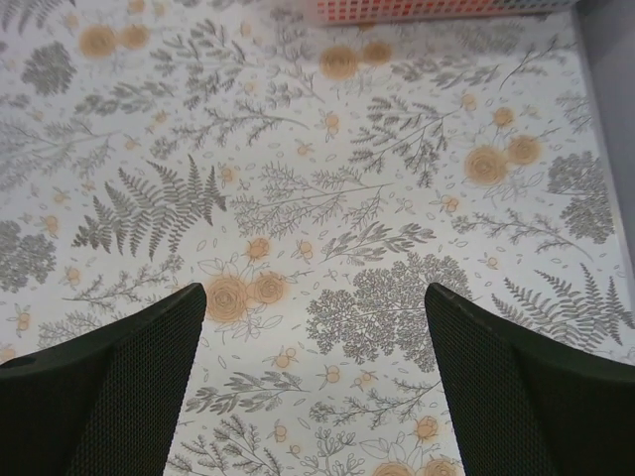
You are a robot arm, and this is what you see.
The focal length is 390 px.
[INFO] distance from camera to the spot at pixel (506, 117): 38.5 centimeters
[INFO] nearer to lens (the spot at pixel (589, 312) / the spot at pixel (582, 403)): the spot at pixel (582, 403)
[INFO] the spot at pixel (589, 312) → the spot at pixel (506, 117) length: 20.1 centimeters
